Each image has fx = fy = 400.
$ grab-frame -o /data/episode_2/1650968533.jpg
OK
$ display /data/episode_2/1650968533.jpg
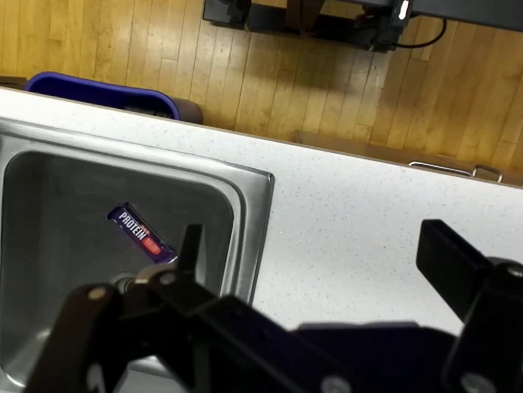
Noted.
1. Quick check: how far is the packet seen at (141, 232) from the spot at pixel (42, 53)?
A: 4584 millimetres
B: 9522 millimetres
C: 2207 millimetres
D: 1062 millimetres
D: 1062 millimetres
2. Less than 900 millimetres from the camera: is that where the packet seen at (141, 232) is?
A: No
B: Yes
B: Yes
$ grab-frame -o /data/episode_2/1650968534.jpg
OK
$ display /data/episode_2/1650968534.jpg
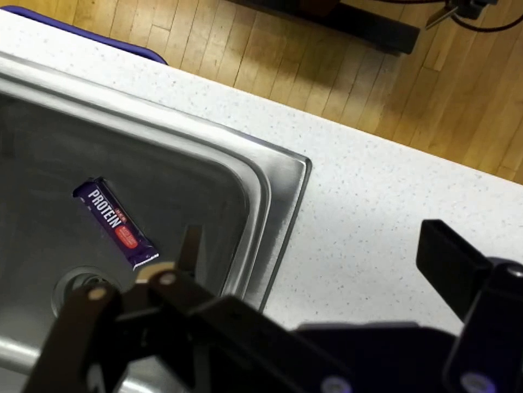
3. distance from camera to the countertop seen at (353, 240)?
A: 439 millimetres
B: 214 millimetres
A: 439 millimetres
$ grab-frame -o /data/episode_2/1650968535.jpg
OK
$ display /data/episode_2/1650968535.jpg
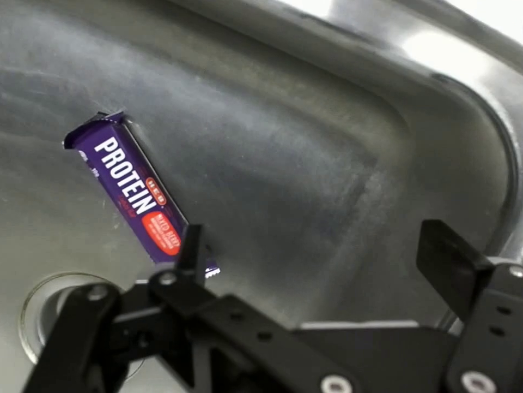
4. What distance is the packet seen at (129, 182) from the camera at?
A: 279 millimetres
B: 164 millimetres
A: 279 millimetres
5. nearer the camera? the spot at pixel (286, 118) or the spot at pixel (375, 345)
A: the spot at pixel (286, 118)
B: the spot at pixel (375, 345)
B: the spot at pixel (375, 345)
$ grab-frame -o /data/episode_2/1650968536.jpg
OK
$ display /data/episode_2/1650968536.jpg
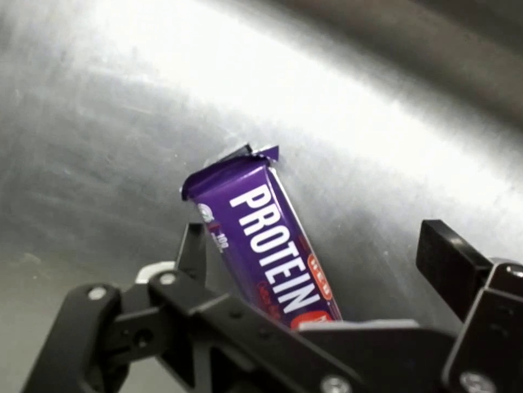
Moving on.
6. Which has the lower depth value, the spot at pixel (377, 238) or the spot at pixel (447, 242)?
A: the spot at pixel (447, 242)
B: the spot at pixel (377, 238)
A: the spot at pixel (447, 242)
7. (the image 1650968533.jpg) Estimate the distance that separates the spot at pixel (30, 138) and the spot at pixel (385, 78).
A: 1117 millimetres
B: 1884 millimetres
A: 1117 millimetres
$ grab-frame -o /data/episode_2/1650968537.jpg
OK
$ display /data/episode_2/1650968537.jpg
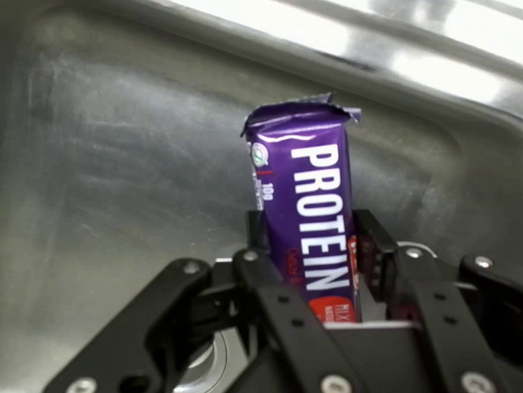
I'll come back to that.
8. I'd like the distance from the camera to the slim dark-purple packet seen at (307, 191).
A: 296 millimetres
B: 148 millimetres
B: 148 millimetres
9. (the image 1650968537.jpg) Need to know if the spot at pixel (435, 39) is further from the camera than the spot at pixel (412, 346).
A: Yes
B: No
A: Yes
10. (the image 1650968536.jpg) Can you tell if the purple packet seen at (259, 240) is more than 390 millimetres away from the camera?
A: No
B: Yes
A: No
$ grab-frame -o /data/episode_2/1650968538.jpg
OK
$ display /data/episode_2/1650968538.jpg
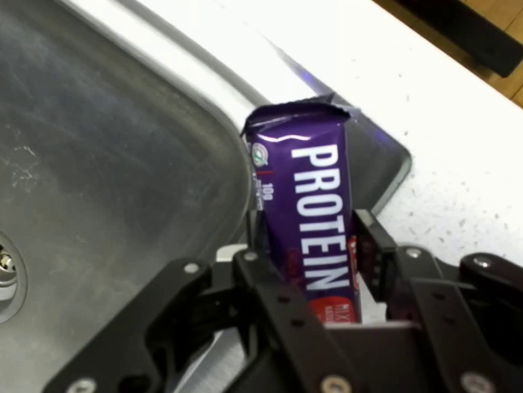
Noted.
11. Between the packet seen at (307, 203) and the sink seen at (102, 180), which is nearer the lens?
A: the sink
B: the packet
B: the packet
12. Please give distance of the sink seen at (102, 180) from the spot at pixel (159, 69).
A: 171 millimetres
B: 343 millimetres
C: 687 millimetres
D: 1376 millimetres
A: 171 millimetres
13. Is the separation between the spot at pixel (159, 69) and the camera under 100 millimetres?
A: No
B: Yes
A: No
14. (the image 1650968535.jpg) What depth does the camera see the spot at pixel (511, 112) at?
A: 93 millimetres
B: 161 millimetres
B: 161 millimetres
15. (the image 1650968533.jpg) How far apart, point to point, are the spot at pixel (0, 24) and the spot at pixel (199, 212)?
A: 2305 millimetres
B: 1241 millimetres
B: 1241 millimetres
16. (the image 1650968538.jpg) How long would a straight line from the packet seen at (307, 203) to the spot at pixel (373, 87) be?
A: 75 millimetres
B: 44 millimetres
A: 75 millimetres
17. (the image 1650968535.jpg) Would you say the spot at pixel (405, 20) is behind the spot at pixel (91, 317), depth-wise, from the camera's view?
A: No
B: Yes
B: Yes
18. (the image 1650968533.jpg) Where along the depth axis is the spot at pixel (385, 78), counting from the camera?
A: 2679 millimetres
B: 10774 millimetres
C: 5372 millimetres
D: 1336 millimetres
D: 1336 millimetres
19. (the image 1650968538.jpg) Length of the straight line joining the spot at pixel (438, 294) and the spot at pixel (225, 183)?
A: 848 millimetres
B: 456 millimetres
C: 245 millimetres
C: 245 millimetres
